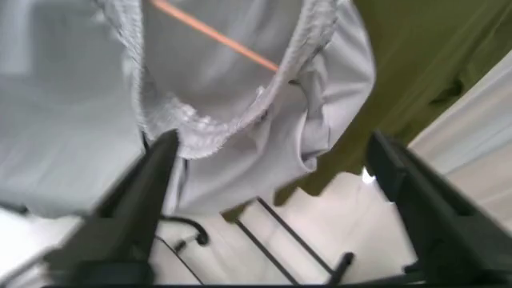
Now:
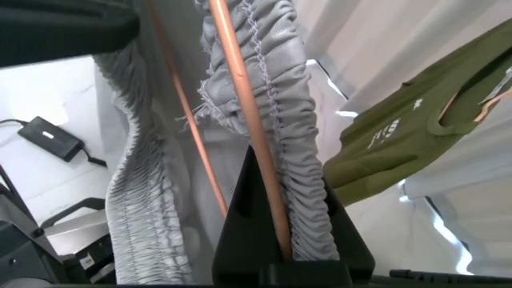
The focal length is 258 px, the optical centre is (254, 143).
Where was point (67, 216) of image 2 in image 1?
[24, 273]
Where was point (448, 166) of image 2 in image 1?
[429, 158]
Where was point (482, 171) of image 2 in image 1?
[461, 155]
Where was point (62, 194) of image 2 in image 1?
[18, 252]
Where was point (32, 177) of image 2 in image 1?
out of view
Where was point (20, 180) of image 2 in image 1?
out of view
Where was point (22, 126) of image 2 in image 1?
out of view
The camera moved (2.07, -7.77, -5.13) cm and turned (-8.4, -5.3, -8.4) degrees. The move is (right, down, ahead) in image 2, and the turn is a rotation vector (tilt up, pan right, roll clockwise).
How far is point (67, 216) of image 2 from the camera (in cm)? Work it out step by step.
In image 1: (24, 273)
Lens distortion: small
Without the rotation = (24, 273) rotated by (8.4, 5.3, 8.4) degrees = (62, 193)
Shift in y = 193 - 216 = -23 px
Pixels from centre = 193 - 143 = 50 px
Depth = (focal length * move down - pixels from centre * move ahead) / shift = (258 * (-7.77) - 50 * (-5.13)) / (-23) = (-2004.66 - (-256.5)) / (-23) = -1748.16 / (-23) = 76.0 cm
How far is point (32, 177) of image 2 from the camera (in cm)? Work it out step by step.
In image 1: out of view, so can't triangulate
Estimated depth ≈ 96.5 cm
